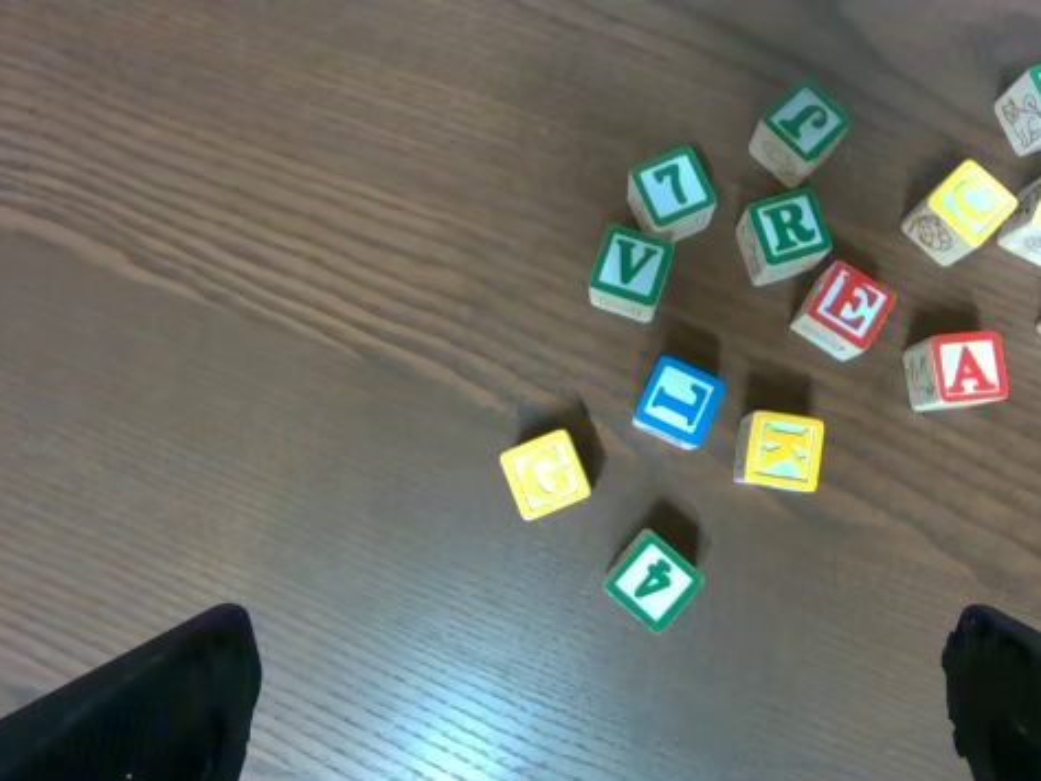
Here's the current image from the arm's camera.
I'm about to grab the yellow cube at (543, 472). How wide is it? Roughly 0.030 m
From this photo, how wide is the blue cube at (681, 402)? Roughly 0.029 m
